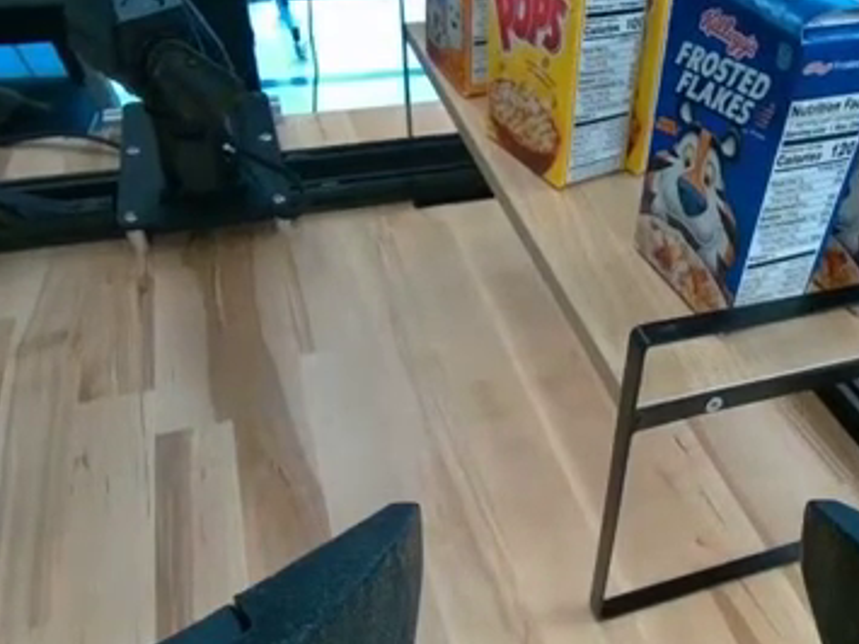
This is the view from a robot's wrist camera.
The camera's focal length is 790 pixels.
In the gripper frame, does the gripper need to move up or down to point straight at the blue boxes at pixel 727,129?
You'd move up.
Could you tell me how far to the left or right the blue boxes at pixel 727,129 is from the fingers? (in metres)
Approximately 0.053 metres to the right.
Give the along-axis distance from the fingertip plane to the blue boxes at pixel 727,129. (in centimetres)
About 20.5 centimetres.
